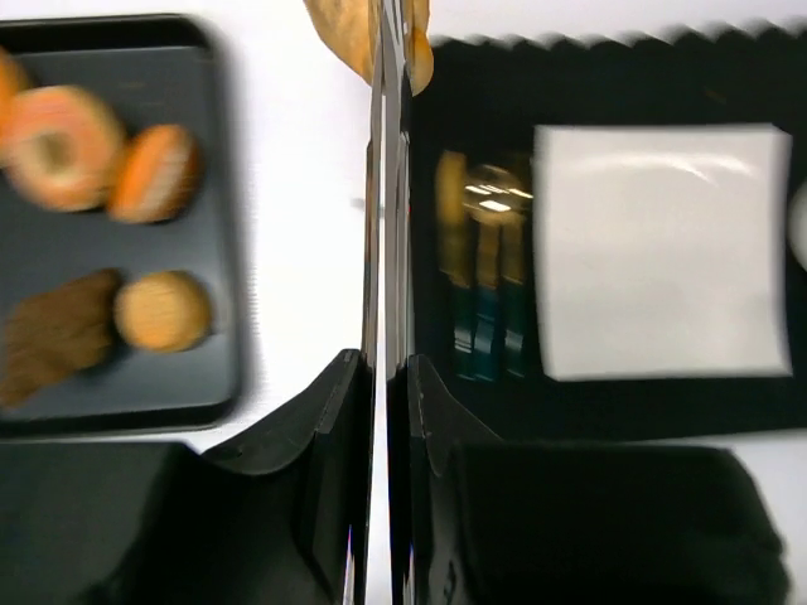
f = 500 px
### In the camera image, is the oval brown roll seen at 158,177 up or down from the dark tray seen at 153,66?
down

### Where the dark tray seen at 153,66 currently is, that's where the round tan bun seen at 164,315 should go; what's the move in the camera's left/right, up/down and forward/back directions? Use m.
left: 0.025m, up: 0.211m, forward: 0.030m

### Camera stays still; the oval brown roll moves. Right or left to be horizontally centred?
right

